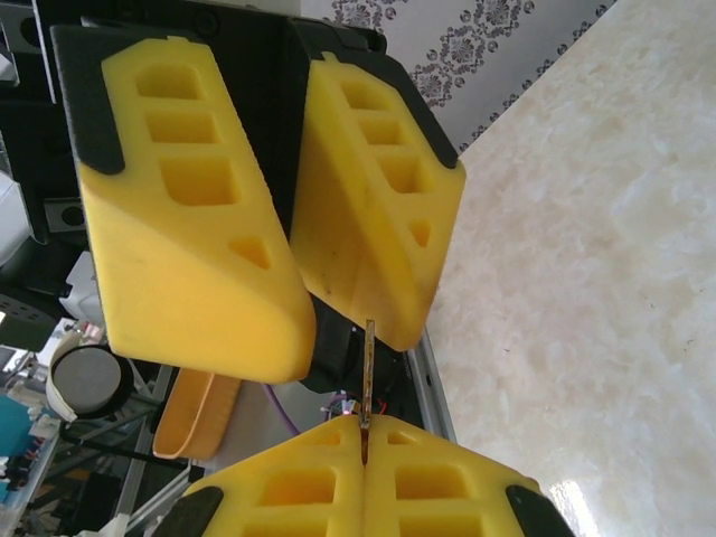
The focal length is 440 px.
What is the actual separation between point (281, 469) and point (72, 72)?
0.073 meters

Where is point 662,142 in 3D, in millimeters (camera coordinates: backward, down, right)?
(-365, -109, 255)

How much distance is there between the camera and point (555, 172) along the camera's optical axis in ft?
1.463

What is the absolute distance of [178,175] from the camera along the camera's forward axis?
6.8cm

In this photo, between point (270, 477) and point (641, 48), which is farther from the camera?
point (641, 48)

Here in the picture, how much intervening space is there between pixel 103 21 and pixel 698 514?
33.9 centimetres

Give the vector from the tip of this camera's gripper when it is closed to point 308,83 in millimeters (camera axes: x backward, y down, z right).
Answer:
(-6, -78, -12)

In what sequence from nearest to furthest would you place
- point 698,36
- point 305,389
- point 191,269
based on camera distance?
1. point 191,269
2. point 698,36
3. point 305,389

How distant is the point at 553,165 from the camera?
454 mm

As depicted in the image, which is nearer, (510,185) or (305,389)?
(510,185)

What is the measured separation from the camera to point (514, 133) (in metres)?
0.529

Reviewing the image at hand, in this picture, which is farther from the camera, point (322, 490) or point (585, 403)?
point (585, 403)

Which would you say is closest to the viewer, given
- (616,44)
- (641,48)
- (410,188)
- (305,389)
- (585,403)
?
(410,188)

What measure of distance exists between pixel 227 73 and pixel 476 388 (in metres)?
0.355

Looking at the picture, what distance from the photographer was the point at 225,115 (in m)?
0.076

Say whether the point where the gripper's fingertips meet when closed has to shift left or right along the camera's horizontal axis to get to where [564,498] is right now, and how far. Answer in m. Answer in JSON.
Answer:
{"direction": "right", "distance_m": 0.140}

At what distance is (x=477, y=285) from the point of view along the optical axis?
460 mm

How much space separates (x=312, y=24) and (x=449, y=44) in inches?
21.48

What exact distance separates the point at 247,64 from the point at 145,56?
1.46 inches

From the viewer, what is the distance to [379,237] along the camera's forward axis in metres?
0.081

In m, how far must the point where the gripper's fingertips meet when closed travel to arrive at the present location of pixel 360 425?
0.012

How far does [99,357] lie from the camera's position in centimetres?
72.6

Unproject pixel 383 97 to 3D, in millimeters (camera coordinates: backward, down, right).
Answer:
(-98, -39, 6)

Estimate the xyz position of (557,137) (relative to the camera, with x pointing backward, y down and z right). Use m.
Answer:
(-0.468, -0.146, 0.213)

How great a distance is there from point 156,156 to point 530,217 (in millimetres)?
433

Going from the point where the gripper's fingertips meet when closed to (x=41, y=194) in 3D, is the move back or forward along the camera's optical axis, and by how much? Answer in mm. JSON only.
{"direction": "forward", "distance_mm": 19}

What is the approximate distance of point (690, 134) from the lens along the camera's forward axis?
348 mm
